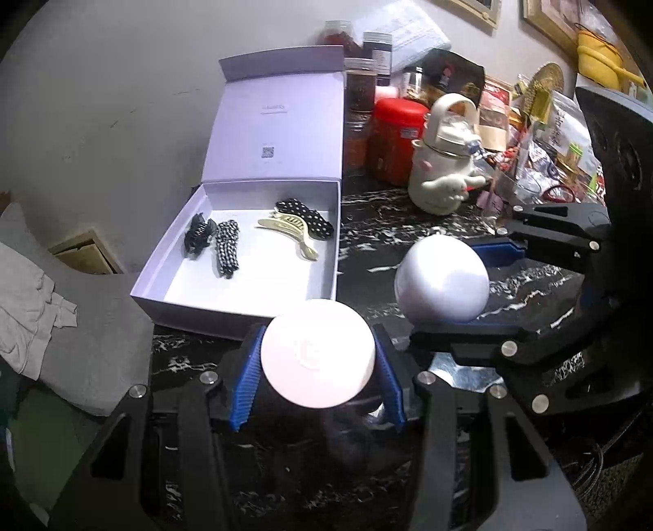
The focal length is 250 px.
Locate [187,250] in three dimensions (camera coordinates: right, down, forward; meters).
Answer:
(-0.182, -0.016, 0.316)

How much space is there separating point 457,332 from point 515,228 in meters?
0.078

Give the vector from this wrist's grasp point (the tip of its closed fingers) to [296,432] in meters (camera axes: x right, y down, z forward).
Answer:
(-0.020, 0.121, 0.059)

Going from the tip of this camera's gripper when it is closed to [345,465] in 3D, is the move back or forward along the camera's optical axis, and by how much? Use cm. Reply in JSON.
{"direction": "forward", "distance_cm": 3.7}

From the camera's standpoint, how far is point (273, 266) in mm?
318

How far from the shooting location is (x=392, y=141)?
380 millimetres

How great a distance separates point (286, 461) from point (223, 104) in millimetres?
528

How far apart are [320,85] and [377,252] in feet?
0.999

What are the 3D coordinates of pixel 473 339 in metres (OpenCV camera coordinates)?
(0.067, 0.034, 0.090)

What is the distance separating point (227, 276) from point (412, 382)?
278mm

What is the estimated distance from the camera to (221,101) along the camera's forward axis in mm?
371

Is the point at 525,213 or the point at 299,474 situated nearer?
the point at 525,213

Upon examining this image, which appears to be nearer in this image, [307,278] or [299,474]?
[299,474]

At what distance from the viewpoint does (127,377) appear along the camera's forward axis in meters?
0.455

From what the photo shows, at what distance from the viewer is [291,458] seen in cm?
17.2

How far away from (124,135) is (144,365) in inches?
23.18

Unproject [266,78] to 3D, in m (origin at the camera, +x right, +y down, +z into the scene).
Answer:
(-0.096, -0.340, 0.367)

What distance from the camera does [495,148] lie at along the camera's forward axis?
41.2 cm

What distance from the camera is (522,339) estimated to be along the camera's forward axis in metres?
0.075

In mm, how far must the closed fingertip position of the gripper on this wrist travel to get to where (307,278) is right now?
176

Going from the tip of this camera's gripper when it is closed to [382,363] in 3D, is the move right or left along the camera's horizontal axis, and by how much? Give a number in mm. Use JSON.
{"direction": "right", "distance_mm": 25}

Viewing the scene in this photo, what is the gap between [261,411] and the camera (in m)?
0.203

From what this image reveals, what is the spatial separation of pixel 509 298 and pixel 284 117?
43.7 centimetres

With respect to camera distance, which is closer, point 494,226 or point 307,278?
point 307,278

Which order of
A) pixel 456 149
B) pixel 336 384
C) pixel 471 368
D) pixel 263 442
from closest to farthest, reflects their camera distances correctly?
pixel 336 384 → pixel 263 442 → pixel 471 368 → pixel 456 149

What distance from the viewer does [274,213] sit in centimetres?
39.1

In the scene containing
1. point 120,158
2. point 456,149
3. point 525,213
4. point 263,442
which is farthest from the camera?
point 120,158
